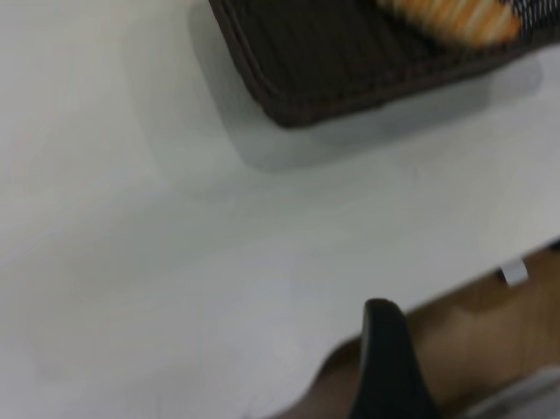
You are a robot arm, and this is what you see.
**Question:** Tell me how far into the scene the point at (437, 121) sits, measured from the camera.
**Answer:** About 49.8 cm.

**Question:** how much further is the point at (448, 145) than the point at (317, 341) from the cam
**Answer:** About 7.7 cm.

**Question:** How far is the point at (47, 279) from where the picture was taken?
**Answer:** About 41.3 cm.

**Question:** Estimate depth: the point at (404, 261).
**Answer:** About 44.3 cm.

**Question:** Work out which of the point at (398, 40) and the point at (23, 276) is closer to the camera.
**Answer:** The point at (23, 276).

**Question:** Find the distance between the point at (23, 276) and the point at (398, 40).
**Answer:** About 37.9 cm.

